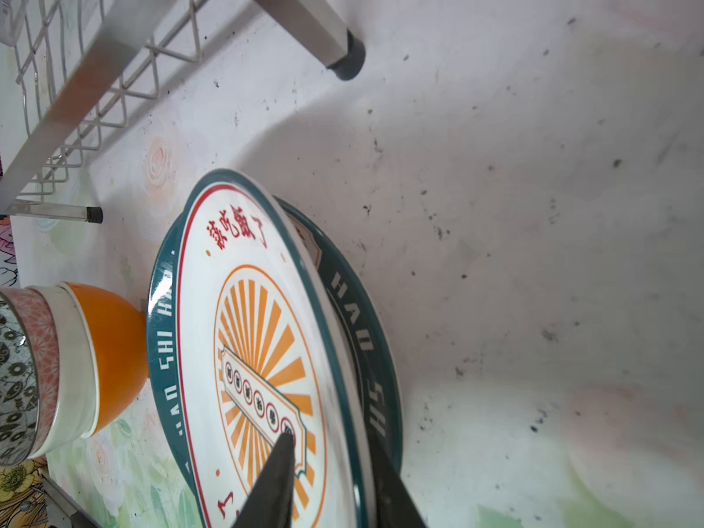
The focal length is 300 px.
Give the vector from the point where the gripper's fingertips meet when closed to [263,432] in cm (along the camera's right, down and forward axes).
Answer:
(-3.6, 2.6, 5.4)

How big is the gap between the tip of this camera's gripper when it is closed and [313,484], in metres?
0.034

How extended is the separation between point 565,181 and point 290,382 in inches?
4.90

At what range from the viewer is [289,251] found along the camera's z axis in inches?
2.99

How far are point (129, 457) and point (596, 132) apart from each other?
449 mm

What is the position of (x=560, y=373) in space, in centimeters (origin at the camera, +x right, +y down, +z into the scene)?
(7.2, 3.6, 10.9)

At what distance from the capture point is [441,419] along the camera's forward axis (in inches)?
5.11

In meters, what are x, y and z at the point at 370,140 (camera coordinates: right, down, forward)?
(0.007, -0.052, 0.139)

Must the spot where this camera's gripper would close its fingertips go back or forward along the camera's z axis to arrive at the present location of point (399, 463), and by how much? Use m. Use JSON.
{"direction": "forward", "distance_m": 0.025}

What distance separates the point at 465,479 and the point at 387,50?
0.173m

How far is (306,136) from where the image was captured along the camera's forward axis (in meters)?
0.155

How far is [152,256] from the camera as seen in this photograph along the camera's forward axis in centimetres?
24.3

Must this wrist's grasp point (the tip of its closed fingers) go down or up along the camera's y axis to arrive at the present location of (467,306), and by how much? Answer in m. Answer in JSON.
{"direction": "up", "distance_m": 0.039}

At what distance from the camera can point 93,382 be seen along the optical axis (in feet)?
0.602

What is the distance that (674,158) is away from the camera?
0.095 meters

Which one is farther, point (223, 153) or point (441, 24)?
point (223, 153)

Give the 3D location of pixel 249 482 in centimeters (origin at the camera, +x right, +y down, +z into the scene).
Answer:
(-5.9, 11.7, 15.9)

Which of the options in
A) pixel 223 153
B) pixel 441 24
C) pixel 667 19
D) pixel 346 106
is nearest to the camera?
pixel 667 19

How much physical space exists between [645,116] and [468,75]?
0.054 m

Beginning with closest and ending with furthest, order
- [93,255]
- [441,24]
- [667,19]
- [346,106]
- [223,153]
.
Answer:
[667,19] < [441,24] < [346,106] < [223,153] < [93,255]

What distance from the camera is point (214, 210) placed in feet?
0.466

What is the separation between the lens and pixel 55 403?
0.166 meters

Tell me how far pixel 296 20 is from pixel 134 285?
265 mm

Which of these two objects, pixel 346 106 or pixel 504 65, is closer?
pixel 504 65

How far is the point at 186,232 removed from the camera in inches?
6.55

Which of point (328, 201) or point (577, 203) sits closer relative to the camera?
point (577, 203)

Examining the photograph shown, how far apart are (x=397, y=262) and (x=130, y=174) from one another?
0.261 meters
